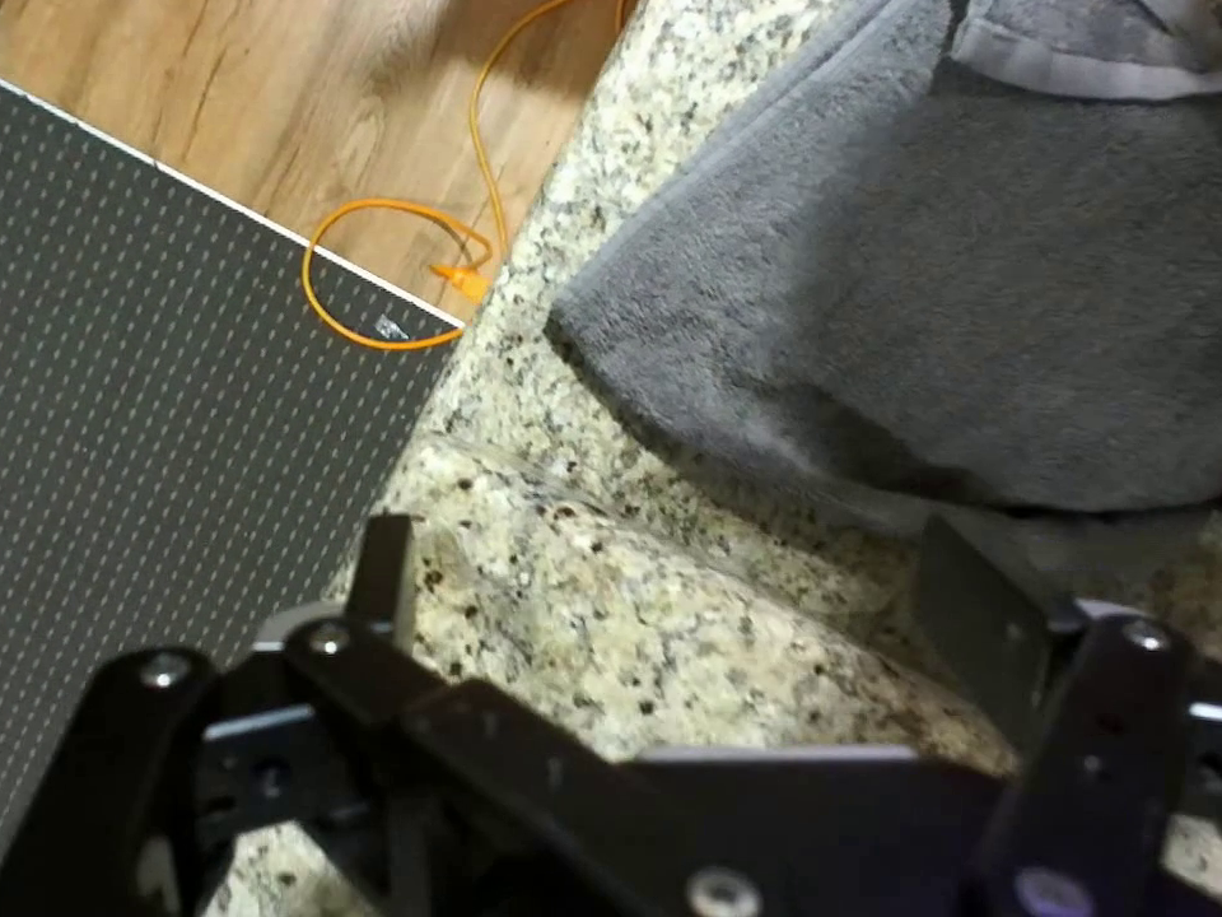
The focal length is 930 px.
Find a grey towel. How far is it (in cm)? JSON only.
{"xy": [947, 301], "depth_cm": 43.0}
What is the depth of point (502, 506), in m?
0.364
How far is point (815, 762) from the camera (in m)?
0.097
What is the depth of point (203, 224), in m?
1.284
